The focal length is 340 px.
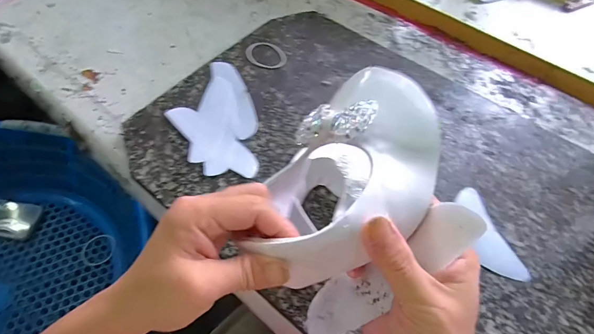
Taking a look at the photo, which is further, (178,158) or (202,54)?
(202,54)

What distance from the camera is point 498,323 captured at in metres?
0.326

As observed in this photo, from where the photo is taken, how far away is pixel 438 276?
0.615 feet

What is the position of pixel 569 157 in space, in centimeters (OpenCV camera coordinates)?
(31.9, -1.1, 43.2)

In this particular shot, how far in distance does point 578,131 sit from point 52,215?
83.7cm

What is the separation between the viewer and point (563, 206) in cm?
39.8

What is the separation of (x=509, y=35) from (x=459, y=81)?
12.6 cm

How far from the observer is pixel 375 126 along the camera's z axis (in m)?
0.219

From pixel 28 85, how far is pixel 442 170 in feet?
1.818

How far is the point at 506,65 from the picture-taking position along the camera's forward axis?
55.0cm

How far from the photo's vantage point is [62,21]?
512 mm

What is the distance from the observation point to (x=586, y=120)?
50.2cm

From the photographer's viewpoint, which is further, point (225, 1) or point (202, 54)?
point (225, 1)

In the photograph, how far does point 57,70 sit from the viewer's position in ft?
1.507

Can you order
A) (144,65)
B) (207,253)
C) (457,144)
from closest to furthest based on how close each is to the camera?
(207,253) < (457,144) < (144,65)

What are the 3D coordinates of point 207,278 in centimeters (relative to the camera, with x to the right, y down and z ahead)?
(-4.5, 5.6, 16.9)

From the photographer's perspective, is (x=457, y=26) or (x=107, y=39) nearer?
(x=107, y=39)

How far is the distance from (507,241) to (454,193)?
0.225 feet

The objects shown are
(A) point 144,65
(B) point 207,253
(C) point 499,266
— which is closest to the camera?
(B) point 207,253

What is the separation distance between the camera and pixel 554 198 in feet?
1.322

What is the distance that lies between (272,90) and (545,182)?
1.108ft

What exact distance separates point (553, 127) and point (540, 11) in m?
0.236

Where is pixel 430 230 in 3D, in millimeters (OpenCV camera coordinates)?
(73, 35, 197)
